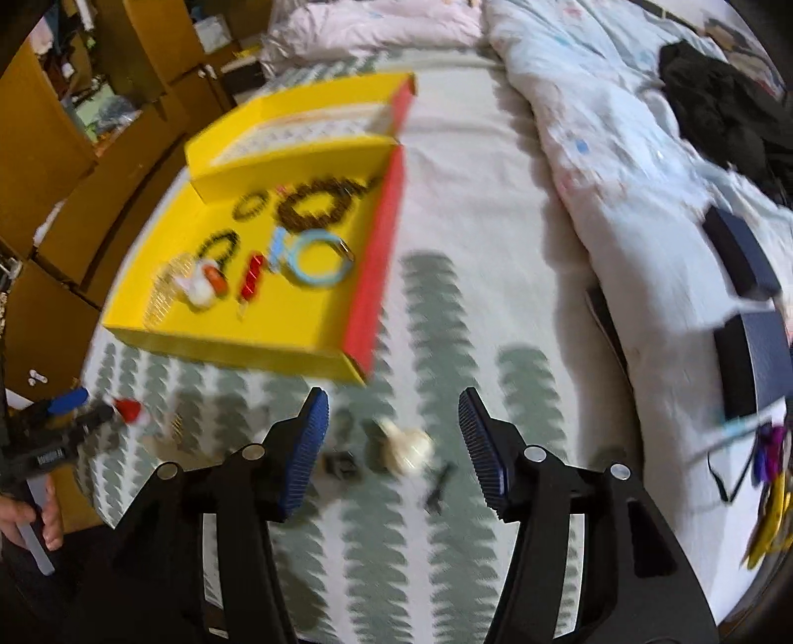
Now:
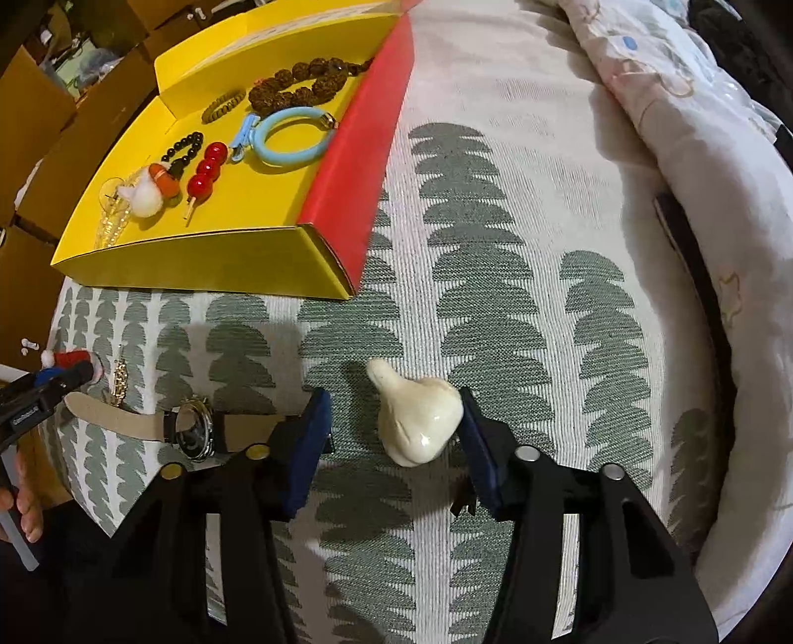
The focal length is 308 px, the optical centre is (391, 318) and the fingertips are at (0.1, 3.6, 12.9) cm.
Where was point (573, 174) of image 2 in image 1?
[518, 285]
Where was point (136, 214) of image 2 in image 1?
[192, 302]
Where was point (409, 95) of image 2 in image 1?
[402, 223]
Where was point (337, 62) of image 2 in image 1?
[346, 185]
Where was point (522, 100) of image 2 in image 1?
[487, 219]
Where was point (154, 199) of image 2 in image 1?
[210, 295]
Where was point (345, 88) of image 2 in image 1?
[353, 211]
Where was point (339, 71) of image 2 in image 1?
[349, 196]
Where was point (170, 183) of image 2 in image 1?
[221, 282]
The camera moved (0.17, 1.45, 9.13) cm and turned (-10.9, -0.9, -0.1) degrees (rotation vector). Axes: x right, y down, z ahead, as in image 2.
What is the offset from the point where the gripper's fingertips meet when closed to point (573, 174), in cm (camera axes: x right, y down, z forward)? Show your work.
In image 1: (518, 285)
Lens distortion: too large to triangulate
Depth ≈ 15.4 cm
Right of the camera ≈ 11.5 cm
Down from the camera ≈ -9.1 cm
From the fingertips = (right, down, depth) - fingertips = (11.5, -9.1, 15.4) - (0.1, 3.6, 12.9) = (11.4, -12.7, 2.5) cm
Between the fingers? no
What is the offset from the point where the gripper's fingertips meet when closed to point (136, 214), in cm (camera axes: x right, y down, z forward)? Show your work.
In image 1: (192, 302)
Lens distortion: too large to triangulate
Depth ≈ 16.4 cm
Right of the camera ≈ -19.5 cm
Down from the camera ≈ -7.9 cm
From the fingertips = (right, down, depth) - fingertips = (-19.5, -7.9, 16.4) - (0.1, 3.6, 12.9) = (-19.6, -11.5, 3.5) cm
Between the fingers? no
